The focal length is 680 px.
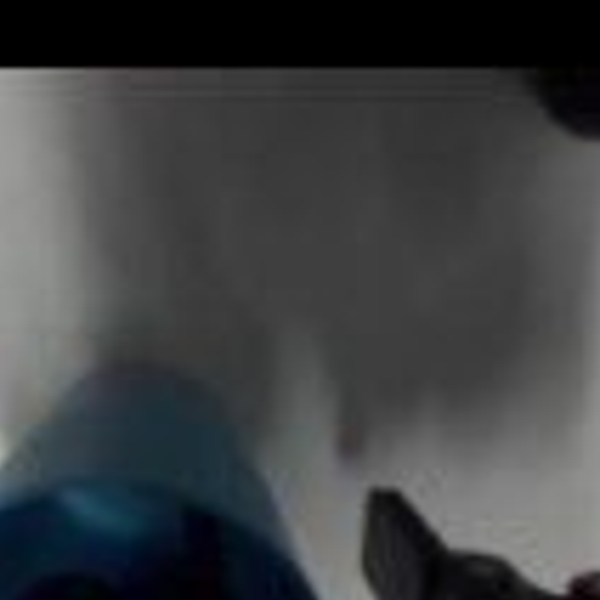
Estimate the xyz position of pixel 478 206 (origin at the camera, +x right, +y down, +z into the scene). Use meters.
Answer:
(0.042, -0.021, 0.183)

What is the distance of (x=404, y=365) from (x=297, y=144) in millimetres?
63

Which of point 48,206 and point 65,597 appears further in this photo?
point 48,206

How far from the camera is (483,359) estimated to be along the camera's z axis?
0.19m

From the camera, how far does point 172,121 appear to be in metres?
0.17

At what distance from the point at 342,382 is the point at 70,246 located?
80 millimetres

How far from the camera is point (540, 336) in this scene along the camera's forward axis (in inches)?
7.62

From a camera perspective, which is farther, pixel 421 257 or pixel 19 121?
pixel 421 257

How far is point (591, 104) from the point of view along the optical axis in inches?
6.41

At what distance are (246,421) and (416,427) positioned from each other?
0.05m

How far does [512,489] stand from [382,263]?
7.9 centimetres

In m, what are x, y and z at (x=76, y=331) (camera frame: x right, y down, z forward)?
(-0.059, 0.007, 0.178)

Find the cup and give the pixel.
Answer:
(110, 557)

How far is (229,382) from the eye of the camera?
0.19m

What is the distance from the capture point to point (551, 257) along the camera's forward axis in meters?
0.19

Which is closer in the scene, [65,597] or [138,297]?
[65,597]

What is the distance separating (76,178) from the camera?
169 millimetres

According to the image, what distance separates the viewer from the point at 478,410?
0.20m
